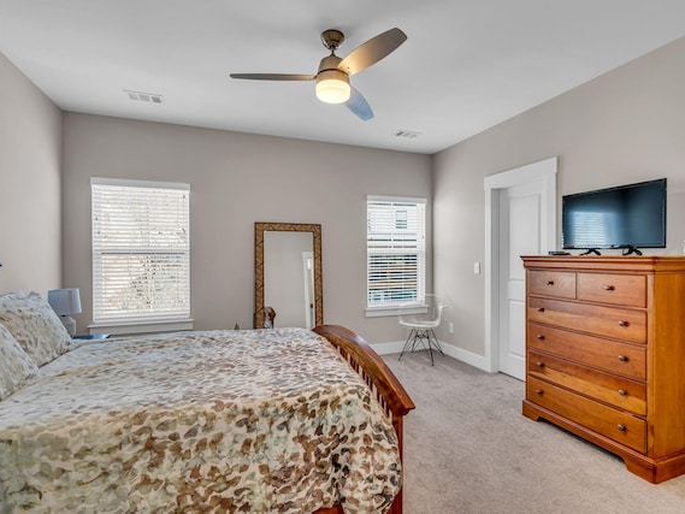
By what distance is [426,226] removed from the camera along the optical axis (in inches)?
209

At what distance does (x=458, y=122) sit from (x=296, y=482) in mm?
3660

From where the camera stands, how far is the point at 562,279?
2749mm

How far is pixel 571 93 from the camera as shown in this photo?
10.4 ft

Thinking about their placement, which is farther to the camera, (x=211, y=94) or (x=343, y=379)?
(x=211, y=94)

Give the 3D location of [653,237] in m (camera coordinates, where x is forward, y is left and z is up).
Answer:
(2.42, -2.05, 0.13)

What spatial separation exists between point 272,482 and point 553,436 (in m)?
2.24

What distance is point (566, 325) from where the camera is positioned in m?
2.72

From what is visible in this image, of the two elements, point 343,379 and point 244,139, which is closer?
point 343,379

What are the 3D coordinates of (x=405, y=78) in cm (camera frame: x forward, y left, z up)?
(301, -50, 142)

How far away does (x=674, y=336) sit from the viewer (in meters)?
2.23

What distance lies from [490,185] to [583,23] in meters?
2.04

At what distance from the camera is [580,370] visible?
2.62 m

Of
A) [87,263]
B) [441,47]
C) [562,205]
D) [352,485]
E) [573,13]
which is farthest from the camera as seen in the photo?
[87,263]

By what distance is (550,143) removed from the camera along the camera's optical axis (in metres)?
3.42

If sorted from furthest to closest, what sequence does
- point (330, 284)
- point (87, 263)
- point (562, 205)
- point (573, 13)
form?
point (330, 284) → point (87, 263) → point (562, 205) → point (573, 13)

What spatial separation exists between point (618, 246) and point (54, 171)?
4.81m

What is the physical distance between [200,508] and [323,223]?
3608 millimetres

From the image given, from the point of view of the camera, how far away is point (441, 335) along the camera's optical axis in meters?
5.13

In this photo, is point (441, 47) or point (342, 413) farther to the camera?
point (441, 47)

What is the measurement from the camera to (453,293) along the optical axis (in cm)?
492

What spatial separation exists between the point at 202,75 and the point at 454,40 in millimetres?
1901

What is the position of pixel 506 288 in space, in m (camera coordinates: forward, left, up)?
(4.25, -1.87, -0.36)
